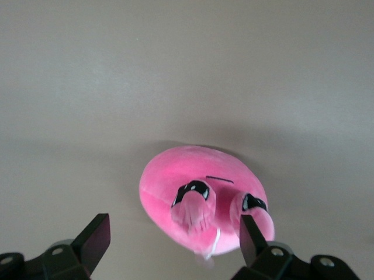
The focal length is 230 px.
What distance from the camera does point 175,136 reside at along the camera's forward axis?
387mm

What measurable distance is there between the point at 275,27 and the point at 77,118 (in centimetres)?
35.7

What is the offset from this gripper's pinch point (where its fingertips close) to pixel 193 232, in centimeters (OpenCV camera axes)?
(1.5, 2.9, 6.3)

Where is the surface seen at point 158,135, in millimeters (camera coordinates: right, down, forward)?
(-51, -12, 386)

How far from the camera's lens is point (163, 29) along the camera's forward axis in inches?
14.20

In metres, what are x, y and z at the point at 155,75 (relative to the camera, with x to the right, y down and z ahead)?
(-0.054, -0.110, 0.371)

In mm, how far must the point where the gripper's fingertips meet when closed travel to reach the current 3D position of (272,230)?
119

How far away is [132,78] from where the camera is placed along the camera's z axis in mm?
371

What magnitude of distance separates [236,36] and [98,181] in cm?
33.9

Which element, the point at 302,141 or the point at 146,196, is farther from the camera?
the point at 302,141

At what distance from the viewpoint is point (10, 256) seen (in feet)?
0.327

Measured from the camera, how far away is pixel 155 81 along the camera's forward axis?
0.373 m

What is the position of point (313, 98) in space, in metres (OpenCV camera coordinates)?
(0.211, -0.075, 0.382)

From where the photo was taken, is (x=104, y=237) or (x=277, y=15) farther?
(x=277, y=15)

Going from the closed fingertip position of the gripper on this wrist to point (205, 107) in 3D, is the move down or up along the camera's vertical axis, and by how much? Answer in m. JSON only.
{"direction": "up", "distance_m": 0.122}

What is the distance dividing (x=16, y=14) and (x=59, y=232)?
0.373 meters

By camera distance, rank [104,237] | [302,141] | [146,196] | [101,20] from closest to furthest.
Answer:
[104,237]
[146,196]
[101,20]
[302,141]

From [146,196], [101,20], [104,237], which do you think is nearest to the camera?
[104,237]

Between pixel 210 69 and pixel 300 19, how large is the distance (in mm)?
165

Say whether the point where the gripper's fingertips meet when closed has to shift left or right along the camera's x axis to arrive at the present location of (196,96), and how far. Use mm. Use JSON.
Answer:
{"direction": "right", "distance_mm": 23}

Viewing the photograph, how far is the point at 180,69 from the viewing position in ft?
1.215

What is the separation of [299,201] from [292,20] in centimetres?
30.9

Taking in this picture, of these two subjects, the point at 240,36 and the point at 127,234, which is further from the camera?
the point at 127,234

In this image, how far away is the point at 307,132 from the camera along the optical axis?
1.281ft

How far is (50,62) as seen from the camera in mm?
365

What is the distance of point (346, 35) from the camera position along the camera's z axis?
0.368 m

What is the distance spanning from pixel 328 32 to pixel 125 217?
467 millimetres
